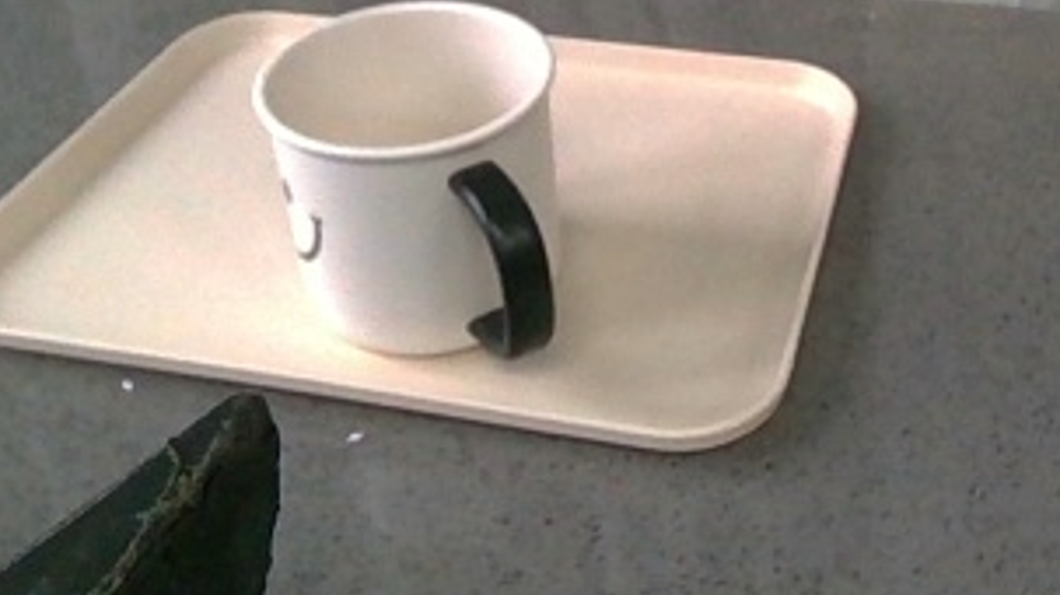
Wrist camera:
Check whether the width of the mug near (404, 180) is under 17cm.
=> yes
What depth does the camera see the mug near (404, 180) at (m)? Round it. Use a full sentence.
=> The range from the camera to the mug near (404, 180) is 0.41m.
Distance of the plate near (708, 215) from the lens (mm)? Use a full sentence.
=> The distance from the camera to the plate near (708, 215) is 530mm.
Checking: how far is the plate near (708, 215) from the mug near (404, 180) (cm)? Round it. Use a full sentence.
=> A string stretched from the plate near (708, 215) to the mug near (404, 180) would measure 15cm.
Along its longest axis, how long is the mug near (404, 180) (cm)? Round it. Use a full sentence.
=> The length of the mug near (404, 180) is about 12cm.
